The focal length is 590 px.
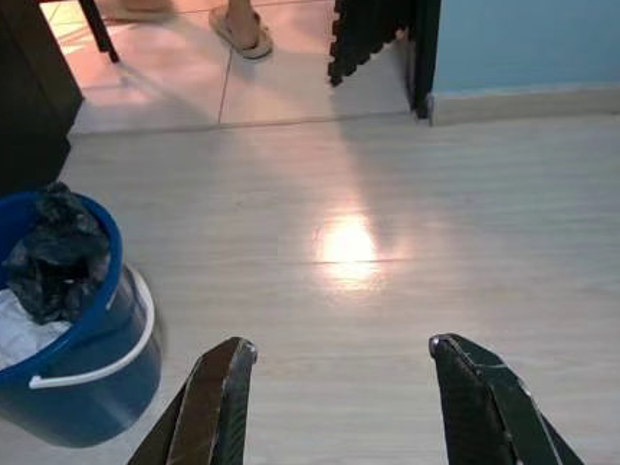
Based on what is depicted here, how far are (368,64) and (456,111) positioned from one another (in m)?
0.282

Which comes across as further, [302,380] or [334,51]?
[334,51]

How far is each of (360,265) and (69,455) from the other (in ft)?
1.773

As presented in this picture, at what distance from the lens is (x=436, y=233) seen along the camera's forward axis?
1034 mm

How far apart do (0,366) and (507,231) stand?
81.3 cm

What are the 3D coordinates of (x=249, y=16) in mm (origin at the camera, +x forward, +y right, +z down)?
(1405, -142, -500)

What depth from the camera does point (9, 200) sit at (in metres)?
0.787

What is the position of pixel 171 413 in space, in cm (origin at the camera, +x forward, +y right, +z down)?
(8.5, -2.0, 2.6)

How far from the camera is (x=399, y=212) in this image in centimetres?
107.4

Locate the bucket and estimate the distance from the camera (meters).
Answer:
[15, 333], 0.797 meters

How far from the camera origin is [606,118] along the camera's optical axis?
118.1 cm

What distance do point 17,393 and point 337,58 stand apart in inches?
35.46

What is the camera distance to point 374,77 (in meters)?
1.345

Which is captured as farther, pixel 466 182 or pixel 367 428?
pixel 466 182

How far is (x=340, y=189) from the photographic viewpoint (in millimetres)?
1126

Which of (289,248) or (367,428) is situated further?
(289,248)

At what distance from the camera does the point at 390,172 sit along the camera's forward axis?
1143 mm

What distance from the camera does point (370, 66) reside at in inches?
53.98
